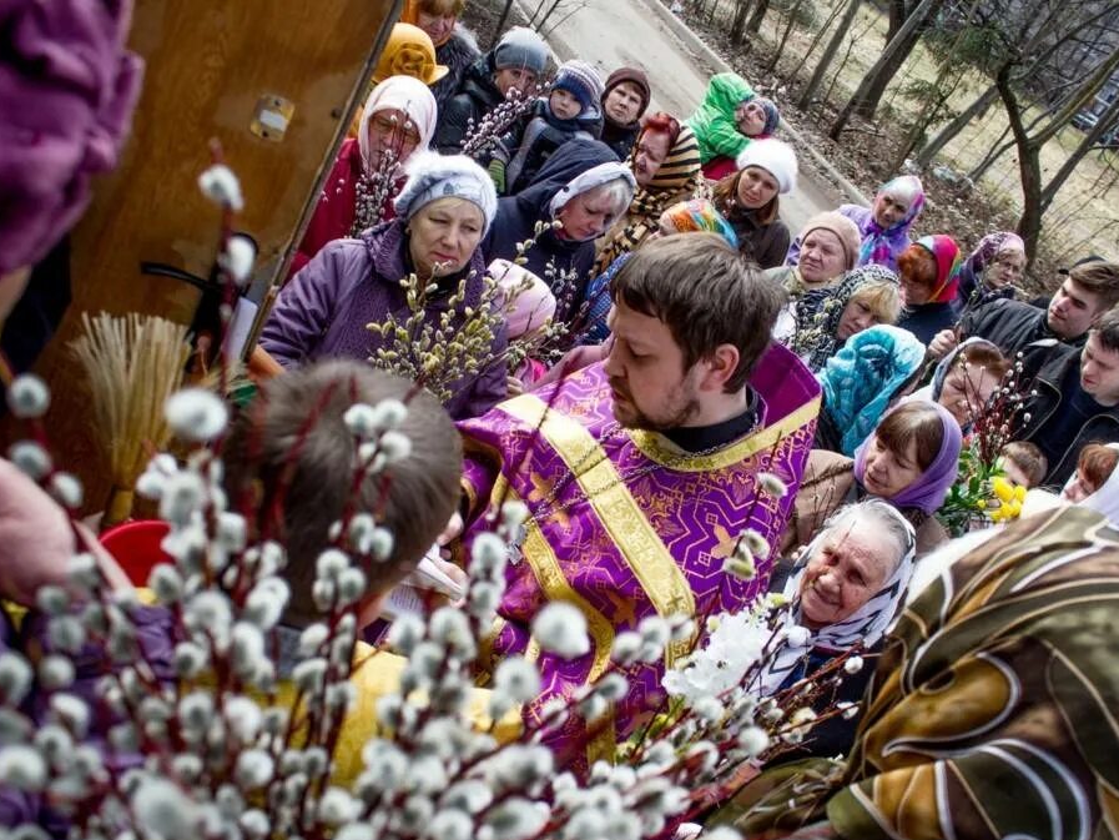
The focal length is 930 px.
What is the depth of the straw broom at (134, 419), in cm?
148.9
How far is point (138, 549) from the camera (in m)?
1.392
